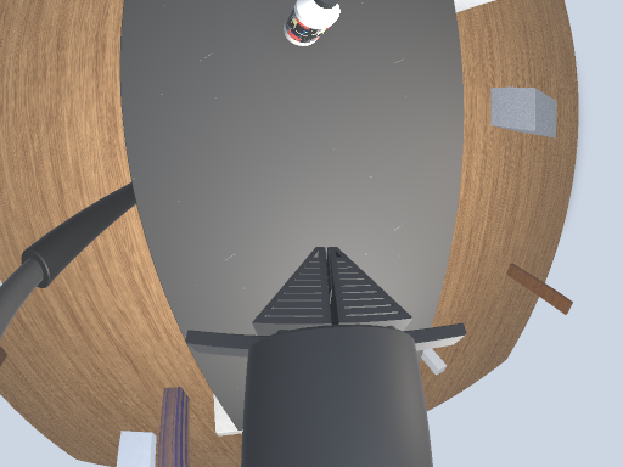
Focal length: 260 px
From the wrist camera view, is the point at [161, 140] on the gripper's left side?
Yes.
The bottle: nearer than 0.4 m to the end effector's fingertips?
Yes.
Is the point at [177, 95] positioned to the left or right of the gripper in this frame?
Left.
